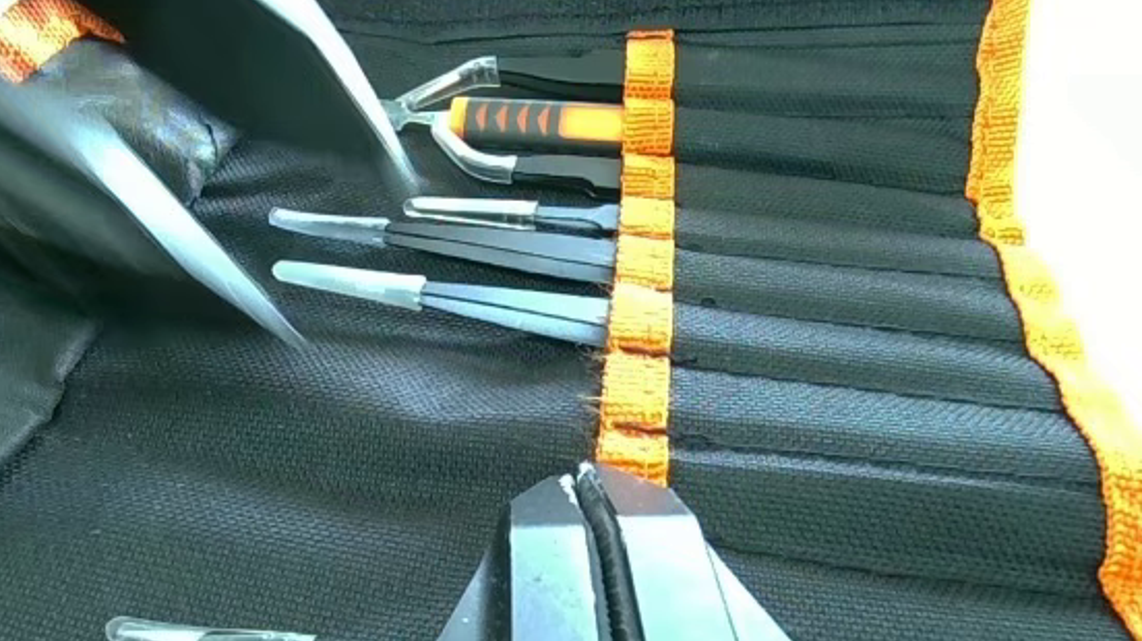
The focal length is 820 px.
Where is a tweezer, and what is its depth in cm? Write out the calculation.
Position in the image: (553, 255)
Edge pixels: (268, 222), (614, 263)
Size in the image = √((614 - 268)² + (263 - 222)²) = 348 px
Actual size ≈ 6.5 cm
Depth = focal length × actual size / size in the image = 820 × 6.5 / 348 = 15.3 cm
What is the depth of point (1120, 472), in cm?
10.8
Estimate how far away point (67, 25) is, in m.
0.163
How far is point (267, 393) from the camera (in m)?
0.122
